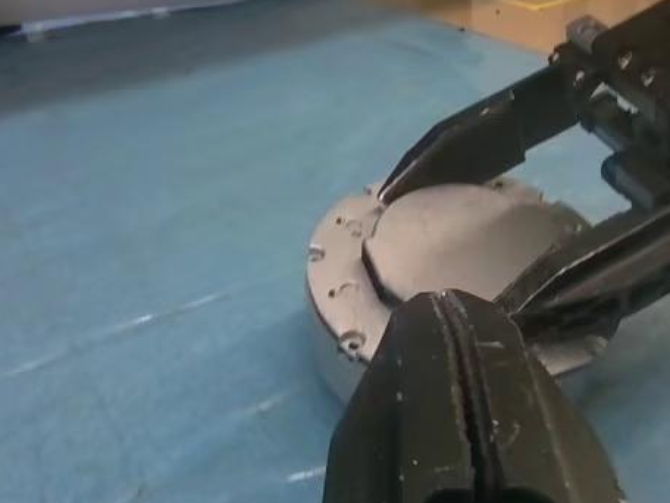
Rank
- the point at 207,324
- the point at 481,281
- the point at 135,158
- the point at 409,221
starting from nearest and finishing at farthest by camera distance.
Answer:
the point at 481,281 < the point at 409,221 < the point at 207,324 < the point at 135,158

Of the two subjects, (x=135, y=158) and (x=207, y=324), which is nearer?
(x=207, y=324)

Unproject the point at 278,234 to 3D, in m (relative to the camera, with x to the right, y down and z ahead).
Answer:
(-0.025, -0.007, 0.257)

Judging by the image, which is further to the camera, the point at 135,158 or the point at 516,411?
the point at 135,158

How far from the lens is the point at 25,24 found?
23.32 inches

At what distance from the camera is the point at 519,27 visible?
0.517 meters

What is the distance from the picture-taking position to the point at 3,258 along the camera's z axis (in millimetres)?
257

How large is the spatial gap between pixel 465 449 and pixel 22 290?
22.4cm

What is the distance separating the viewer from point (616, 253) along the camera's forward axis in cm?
13.1

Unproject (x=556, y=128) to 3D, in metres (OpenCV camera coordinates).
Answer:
(0.074, -0.041, 0.188)

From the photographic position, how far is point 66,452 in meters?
0.169

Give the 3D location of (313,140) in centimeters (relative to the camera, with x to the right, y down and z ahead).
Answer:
(-1.2, -6.4, 33.8)

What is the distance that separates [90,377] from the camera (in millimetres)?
194

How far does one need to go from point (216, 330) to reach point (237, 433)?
4.8 cm

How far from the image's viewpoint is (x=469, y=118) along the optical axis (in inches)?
7.17

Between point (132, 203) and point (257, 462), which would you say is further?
point (132, 203)

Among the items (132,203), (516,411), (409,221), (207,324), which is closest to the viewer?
(516,411)

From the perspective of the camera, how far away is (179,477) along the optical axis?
0.521 feet

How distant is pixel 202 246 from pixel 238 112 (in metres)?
0.155

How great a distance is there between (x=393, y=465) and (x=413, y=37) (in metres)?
0.494

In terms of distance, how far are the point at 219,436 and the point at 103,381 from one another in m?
0.049

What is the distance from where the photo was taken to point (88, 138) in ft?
1.176

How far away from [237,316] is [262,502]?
78 mm
